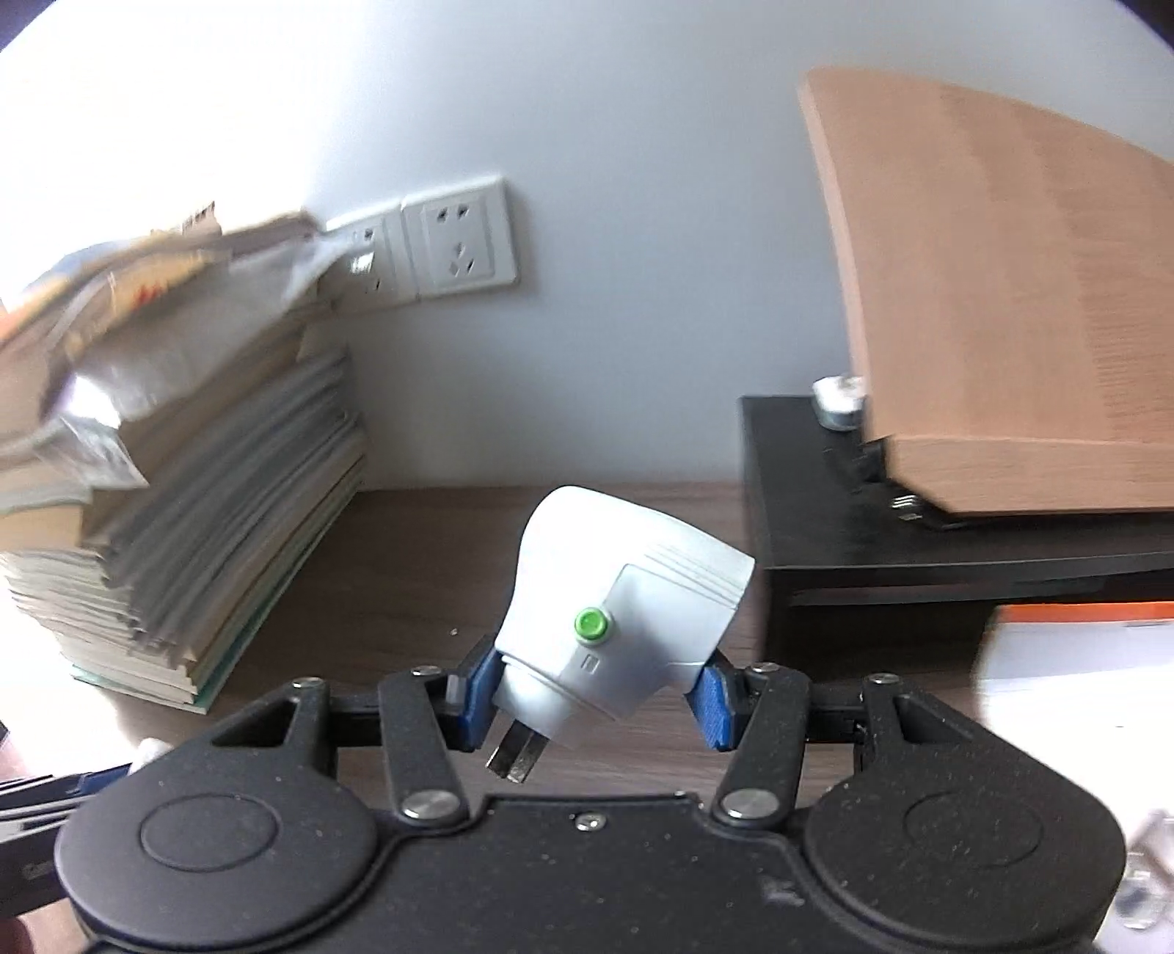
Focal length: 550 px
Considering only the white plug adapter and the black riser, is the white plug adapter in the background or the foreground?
The foreground

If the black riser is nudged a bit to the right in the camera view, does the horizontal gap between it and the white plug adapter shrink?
No

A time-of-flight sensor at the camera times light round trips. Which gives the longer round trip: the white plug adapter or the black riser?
The black riser

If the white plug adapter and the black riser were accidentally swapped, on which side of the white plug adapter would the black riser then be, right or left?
Left

